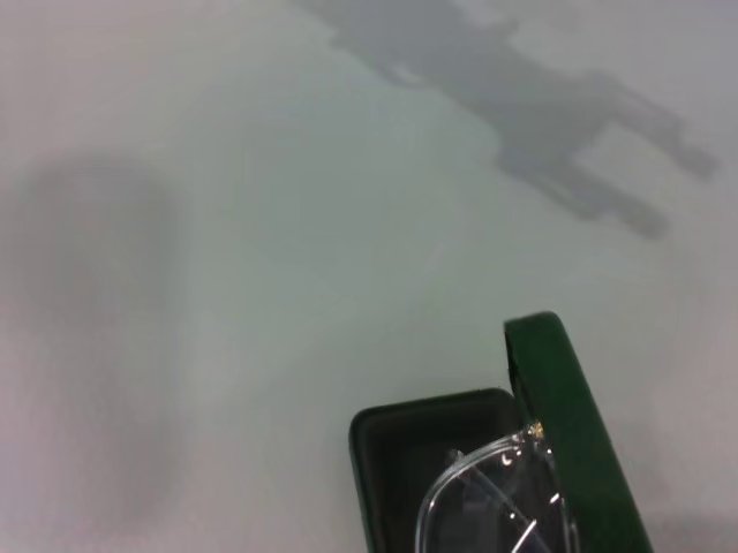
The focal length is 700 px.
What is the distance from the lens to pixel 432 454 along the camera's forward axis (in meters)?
0.258

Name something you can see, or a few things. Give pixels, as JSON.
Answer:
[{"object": "case", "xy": [569, 455]}]

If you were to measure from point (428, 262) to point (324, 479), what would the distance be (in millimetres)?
111

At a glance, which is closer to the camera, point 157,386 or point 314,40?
point 157,386

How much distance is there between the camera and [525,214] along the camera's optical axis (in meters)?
0.344

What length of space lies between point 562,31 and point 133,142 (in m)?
0.254

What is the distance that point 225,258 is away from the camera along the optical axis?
0.309 metres

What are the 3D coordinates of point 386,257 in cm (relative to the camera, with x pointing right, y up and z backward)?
(0.5, 1.0, -32.0)

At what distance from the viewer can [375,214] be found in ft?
1.091

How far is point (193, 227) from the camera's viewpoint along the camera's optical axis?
31.6 centimetres

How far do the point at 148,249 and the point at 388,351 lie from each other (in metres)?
0.114

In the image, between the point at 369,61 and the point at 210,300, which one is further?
the point at 369,61

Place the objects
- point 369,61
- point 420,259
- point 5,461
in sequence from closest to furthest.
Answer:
point 5,461 < point 420,259 < point 369,61

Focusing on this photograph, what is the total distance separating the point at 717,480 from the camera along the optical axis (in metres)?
0.285

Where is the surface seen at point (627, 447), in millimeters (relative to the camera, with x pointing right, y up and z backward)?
(103, -69, -288)

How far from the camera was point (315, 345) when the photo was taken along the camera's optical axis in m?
0.293

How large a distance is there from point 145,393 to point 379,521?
0.340ft

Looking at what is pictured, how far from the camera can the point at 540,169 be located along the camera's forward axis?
1.183 ft
